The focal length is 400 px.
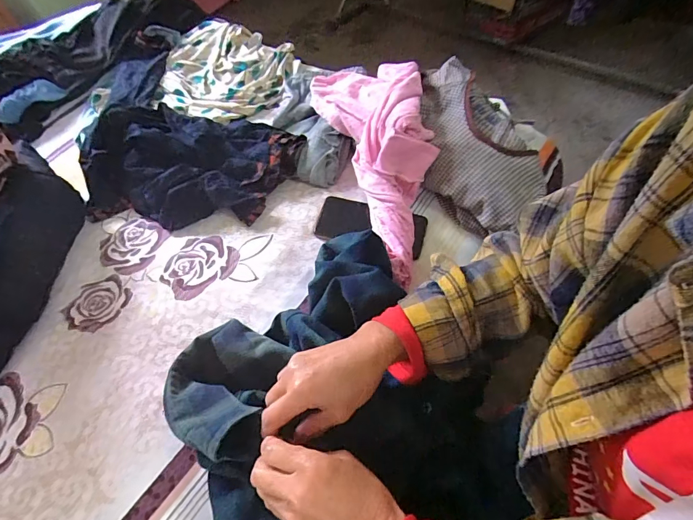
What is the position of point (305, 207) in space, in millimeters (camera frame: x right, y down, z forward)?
(-68, -86, 666)

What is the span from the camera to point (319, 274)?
53.0 centimetres

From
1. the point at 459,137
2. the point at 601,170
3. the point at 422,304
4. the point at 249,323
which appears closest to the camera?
the point at 601,170

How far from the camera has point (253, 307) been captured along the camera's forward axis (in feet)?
1.85

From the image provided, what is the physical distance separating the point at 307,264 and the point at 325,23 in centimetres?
205.1

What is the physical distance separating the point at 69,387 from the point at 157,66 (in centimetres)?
72.1

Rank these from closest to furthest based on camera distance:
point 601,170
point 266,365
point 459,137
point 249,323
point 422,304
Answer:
1. point 601,170
2. point 422,304
3. point 266,365
4. point 249,323
5. point 459,137

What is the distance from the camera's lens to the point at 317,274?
1.747 ft

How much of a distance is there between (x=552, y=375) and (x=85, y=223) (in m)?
0.76

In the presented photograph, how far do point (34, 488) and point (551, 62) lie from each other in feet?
7.28

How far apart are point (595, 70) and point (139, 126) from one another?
73.46 inches

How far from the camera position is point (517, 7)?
1.73 meters

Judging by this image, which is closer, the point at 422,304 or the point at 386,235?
the point at 422,304

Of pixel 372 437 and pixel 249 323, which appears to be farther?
pixel 249 323

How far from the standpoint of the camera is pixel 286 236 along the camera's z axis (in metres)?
0.63

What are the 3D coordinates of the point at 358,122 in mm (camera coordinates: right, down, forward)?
(21, -235, 688)

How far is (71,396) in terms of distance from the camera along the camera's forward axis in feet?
1.74

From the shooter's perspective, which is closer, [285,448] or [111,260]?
[285,448]

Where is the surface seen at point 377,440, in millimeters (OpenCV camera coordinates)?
(38, 219, 484)

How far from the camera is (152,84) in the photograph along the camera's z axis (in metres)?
0.87

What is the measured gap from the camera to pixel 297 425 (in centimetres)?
37.3

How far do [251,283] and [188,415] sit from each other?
221 mm

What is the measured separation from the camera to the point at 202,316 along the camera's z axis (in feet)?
1.84
